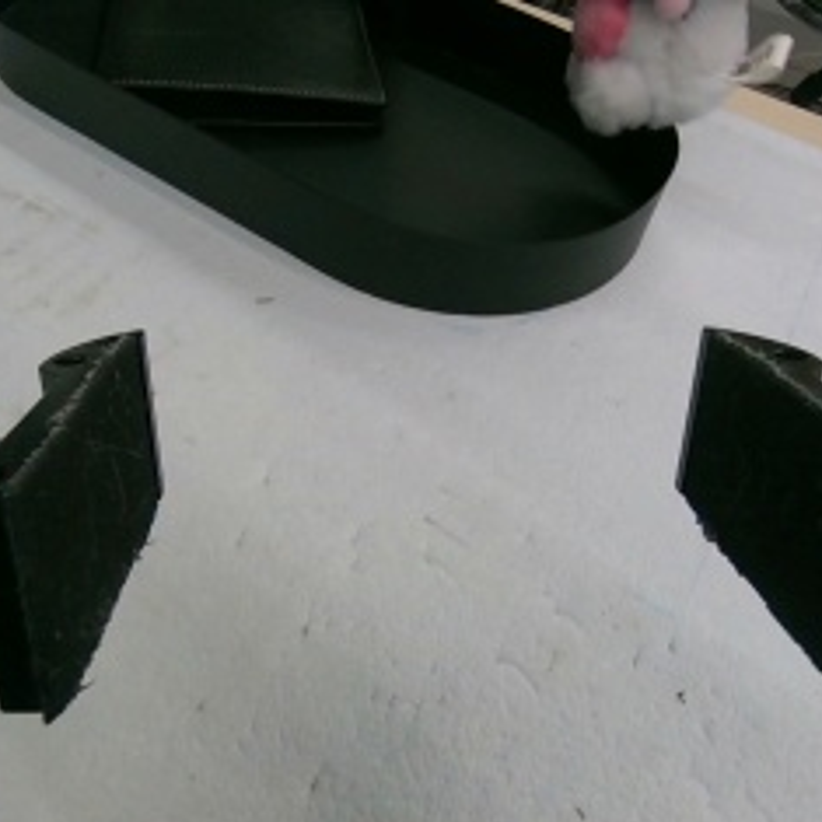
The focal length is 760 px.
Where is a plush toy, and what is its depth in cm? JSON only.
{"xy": [655, 47], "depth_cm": 25.0}
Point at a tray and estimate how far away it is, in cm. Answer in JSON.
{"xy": [470, 211], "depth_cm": 27.8}
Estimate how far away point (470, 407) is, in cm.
22.1
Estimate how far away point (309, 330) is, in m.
0.234
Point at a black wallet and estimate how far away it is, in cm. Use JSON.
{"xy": [239, 61], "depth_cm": 29.4}
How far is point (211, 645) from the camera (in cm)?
17.0
